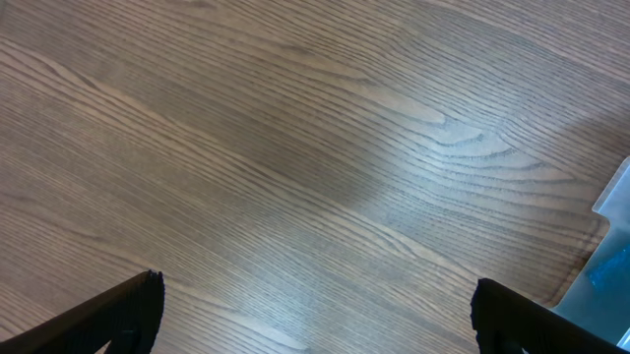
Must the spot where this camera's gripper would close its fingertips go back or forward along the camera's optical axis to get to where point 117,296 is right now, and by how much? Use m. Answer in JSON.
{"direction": "back", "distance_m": 0.020}

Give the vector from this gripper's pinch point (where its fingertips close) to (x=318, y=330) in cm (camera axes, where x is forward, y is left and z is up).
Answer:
(25.4, -0.2, -13.4)

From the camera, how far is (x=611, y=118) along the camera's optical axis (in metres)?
0.289

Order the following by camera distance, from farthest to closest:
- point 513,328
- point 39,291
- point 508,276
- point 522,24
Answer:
point 39,291, point 508,276, point 522,24, point 513,328

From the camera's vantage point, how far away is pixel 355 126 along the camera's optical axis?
316 millimetres

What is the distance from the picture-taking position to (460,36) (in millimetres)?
295

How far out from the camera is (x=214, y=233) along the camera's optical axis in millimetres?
349

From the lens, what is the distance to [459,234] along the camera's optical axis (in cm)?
31.8

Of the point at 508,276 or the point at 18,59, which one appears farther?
the point at 18,59

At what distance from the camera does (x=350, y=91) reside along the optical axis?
31.3 centimetres

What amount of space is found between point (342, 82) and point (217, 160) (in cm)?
15.2

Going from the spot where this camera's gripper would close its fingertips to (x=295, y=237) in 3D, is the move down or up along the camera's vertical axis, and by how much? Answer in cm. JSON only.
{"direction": "down", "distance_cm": 2.9}

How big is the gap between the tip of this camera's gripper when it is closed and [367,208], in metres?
0.237

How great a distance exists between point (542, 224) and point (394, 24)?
0.241 m

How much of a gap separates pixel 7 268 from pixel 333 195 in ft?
1.336

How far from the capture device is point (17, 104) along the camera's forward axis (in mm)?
355

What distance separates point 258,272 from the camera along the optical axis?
349 mm

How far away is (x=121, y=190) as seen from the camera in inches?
13.95

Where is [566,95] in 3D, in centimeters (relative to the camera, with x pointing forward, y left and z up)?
(29.1, -22.9, 7.6)

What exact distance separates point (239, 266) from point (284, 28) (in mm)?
253

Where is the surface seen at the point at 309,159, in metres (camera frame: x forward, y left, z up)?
(0.326, 0.008, 0.018)

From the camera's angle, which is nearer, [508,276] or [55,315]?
[508,276]

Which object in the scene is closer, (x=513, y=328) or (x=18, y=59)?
(x=513, y=328)

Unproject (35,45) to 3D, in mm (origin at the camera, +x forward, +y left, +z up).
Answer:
(343, 305, 144)

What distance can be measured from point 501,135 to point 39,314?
22.15 inches

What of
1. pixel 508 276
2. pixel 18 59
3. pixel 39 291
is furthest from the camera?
pixel 39 291

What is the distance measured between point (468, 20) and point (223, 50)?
0.236 m
